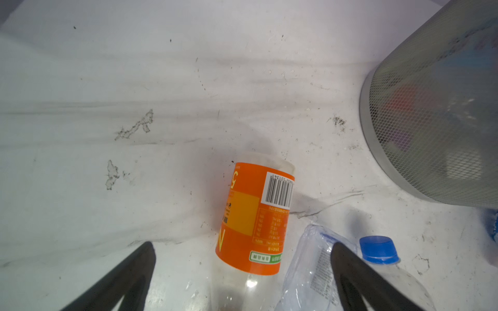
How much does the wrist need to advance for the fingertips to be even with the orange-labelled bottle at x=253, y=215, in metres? 0.040
